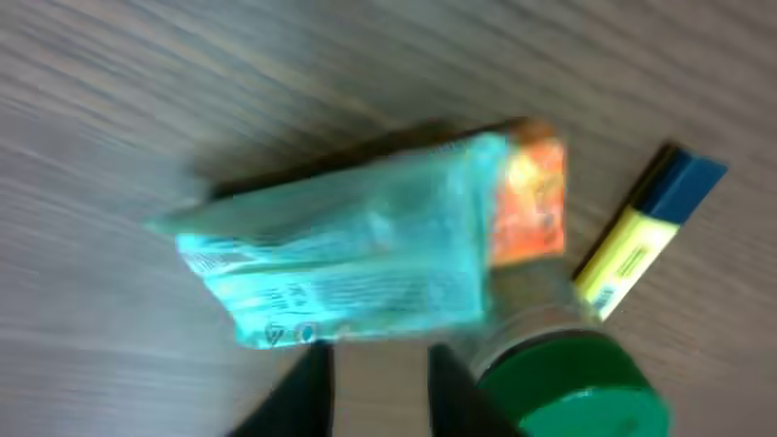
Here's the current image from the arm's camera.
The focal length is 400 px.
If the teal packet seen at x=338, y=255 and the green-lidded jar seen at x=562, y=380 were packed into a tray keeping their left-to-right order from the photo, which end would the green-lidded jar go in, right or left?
right

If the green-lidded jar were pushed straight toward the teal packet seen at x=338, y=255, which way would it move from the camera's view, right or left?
left

